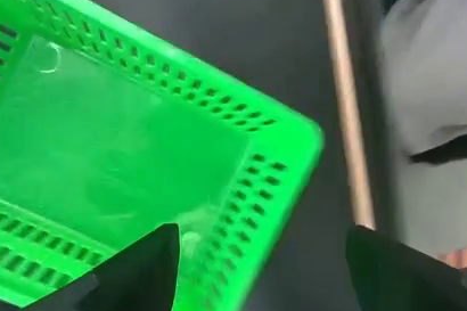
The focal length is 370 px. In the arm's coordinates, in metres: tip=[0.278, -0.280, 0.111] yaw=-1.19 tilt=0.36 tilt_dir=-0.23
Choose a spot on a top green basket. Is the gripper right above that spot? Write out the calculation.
Top green basket: at (59, 137)
Going straight down, the gripper lands at: (213, 200)
Error right in the picture ≈ -0.080 m
Error up in the picture ≈ 0.034 m
Picture right, in the arm's axes = (cos(yaw), sin(yaw)) = (cos(-1.19), sin(-1.19)) = (0.372, -0.928)
Picture up, in the arm's axes = (-sin(yaw), cos(yaw)) = (0.928, 0.372)
Move = error right × picture right + error up × picture up = -0.080 × (0.372, -0.928) + 0.034 × (0.928, 0.372) = (0.002, 0.087) m
Goal = tip + move = (0.278, -0.280) + (0.002, 0.087) = (0.280, -0.193) m
Distance to move = √(0.002² + 0.087²) = 0.087 m
Lined up (within 0.02 m)? 0.087 ≥ 0.02, so no
